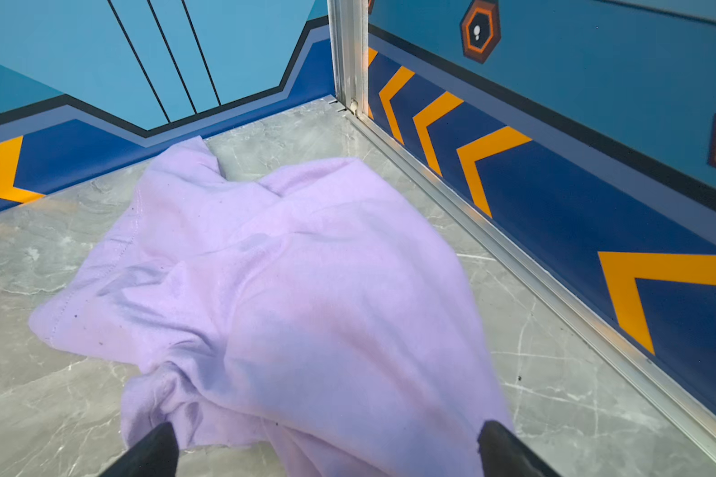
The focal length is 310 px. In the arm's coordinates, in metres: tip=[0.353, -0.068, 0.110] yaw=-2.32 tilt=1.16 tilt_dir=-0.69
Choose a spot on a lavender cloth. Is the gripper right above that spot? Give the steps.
Lavender cloth: at (282, 298)
Going straight down, the gripper lands at: (340, 467)
Offset right in the picture ~ -0.030 m
Offset up in the picture ~ 0.078 m
Picture right, in the arm's axes = (cos(yaw), sin(yaw)) = (cos(-2.32), sin(-2.32)) = (-0.681, -0.732)
Picture up, in the arm's axes = (-sin(yaw), cos(yaw)) = (0.732, -0.681)
Move = offset right * picture right + offset up * picture up = -0.030 * (-0.681, -0.732) + 0.078 * (0.732, -0.681) = (0.078, -0.031) m
Goal = tip + move = (0.353, -0.068) + (0.078, -0.031) = (0.431, -0.099) m
Length of the move = sqrt(0.078**2 + (-0.031)**2) = 0.084 m
Lined up (within 0.02 m)? 0.084 >= 0.02, so no
